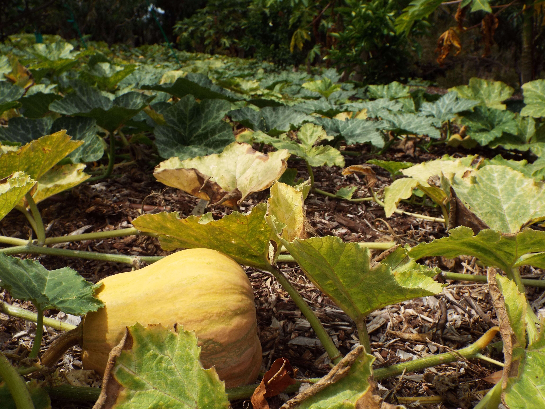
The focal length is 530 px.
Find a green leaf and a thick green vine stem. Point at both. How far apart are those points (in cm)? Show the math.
Green leaf: at (357, 276), depth ~ 56.0 cm
Thick green vine stem: at (290, 389), depth ~ 58.5 cm
Offset across the image ~ 14.7 cm
Depth offset = 58.5 - 56.0 = 2.5 cm
Total distance = sqrt(offset across the image**2 + depth offset**2) = sqrt(14.7**2 + 2.5**2) = 14.9 cm
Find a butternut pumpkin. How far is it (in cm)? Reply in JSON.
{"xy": [185, 304], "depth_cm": 58.5}
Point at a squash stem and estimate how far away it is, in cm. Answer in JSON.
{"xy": [308, 316], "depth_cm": 64.3}
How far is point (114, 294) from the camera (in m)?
0.607
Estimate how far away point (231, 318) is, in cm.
58.8
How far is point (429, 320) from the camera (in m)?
0.770
